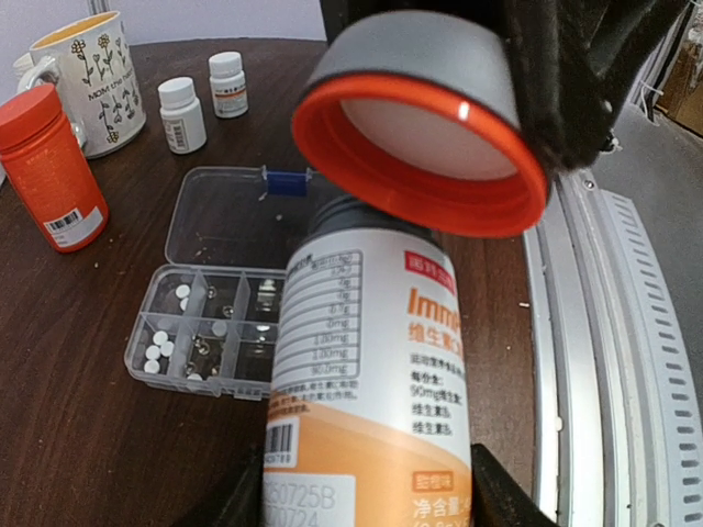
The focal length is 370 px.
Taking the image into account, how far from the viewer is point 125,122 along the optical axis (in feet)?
0.878

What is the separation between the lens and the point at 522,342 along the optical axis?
7.50 inches

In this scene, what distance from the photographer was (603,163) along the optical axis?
1.046 ft

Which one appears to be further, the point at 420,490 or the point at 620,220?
the point at 620,220

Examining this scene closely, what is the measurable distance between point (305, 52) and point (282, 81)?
11.0 cm

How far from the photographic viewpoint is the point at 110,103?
0.799 ft

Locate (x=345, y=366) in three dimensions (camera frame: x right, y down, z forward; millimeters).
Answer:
(-3, 19, 74)

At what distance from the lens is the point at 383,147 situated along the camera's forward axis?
79mm

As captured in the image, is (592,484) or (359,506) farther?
(592,484)

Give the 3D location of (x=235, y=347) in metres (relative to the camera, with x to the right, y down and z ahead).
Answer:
(-0.062, 0.036, 0.173)

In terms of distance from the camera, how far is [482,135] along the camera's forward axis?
0.046 metres

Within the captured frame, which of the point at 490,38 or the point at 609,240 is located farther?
the point at 609,240

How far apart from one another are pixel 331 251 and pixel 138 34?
784mm

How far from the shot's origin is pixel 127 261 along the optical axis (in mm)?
204

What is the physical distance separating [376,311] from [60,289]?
227mm

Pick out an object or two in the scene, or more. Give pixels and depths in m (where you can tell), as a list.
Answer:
- clear pill box [209,329]
- bottle [374,362]: 0.074 m

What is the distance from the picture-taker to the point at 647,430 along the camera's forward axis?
154 millimetres

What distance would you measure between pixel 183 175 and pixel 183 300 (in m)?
0.124
